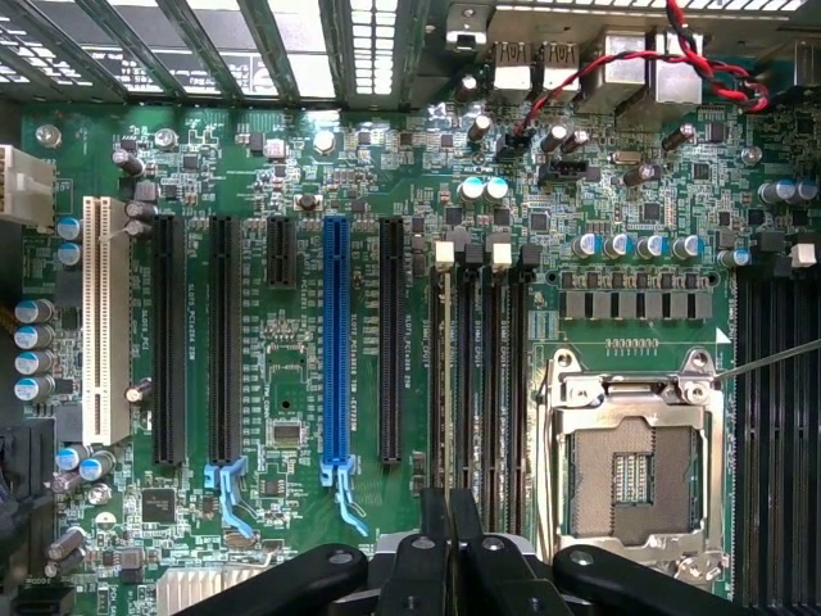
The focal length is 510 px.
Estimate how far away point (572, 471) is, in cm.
19.9
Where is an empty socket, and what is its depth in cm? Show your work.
Position in the image: (629, 474)
Edge pixels: (554, 458), (724, 458)
Apparent size = 724 - 554 = 170 px
Real size ≈ 7.1 cm
Distance = focal length * real size / apparent size = 510 * 7.1 / 170 = 21.3 cm
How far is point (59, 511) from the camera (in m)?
0.187
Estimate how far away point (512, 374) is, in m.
0.197
